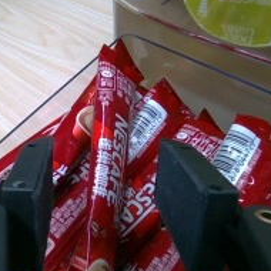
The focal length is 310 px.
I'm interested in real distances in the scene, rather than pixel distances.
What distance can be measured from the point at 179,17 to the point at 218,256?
88mm

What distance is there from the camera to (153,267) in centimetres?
10.5

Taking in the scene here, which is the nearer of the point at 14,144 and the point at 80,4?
the point at 14,144

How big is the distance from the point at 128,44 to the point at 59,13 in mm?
220

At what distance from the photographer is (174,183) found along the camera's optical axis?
0.086 metres

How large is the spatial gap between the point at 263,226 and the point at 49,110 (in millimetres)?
203

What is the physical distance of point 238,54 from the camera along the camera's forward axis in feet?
0.438

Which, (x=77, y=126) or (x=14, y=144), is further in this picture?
(x=14, y=144)

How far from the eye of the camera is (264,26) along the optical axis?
112 millimetres

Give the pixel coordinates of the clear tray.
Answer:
(87, 80)

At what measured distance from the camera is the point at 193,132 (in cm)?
14.6

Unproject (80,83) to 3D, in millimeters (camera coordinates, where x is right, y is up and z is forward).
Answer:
(-48, 45, 265)

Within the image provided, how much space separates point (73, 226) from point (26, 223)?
54 mm

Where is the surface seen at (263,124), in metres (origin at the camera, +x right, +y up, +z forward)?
(0.048, 0.004, 0.132)

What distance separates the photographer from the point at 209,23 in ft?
0.393

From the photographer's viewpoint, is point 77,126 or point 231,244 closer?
point 231,244

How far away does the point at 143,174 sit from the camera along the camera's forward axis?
131mm

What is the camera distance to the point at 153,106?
0.148 metres
